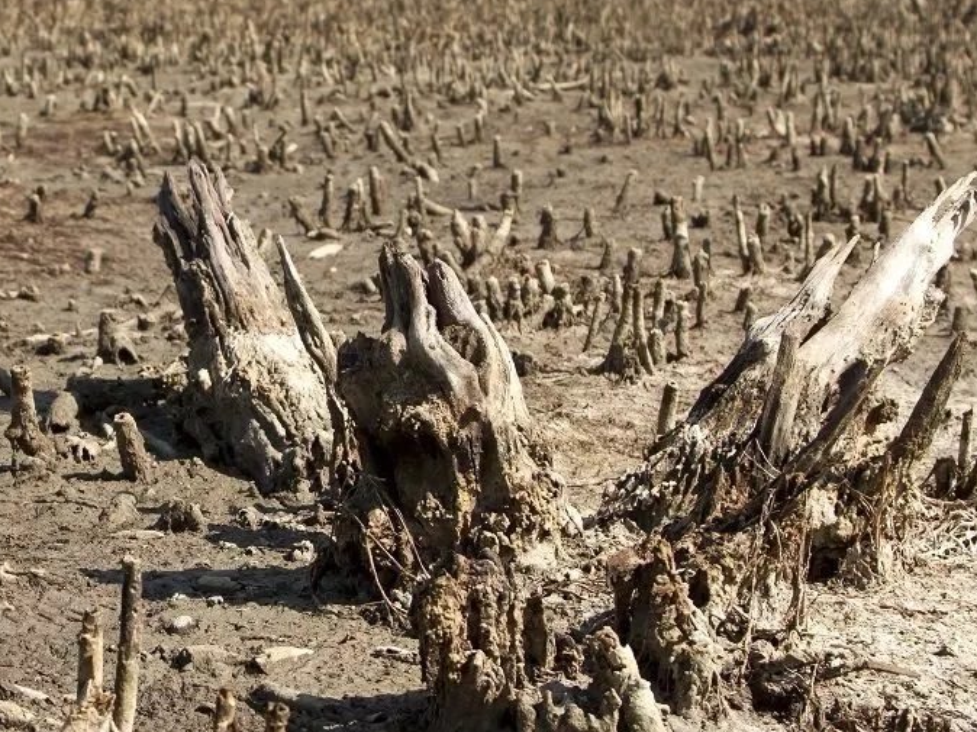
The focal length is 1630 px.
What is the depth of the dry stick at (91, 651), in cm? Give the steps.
Edge pixels: (90, 610), (90, 701)
Real span: about 22.8 cm
Span in the image = 701 - 610 = 91 px
Distance from the camera = focal length * real span / span in the image = 1630 * 22.8 / 91 = 408.4 cm
